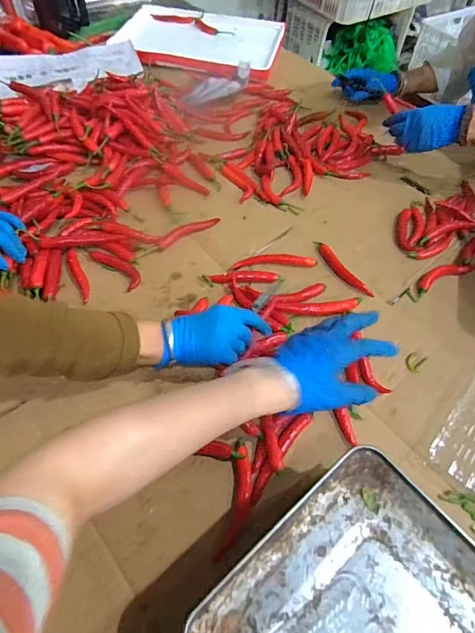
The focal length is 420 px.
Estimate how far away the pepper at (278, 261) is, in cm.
68.7
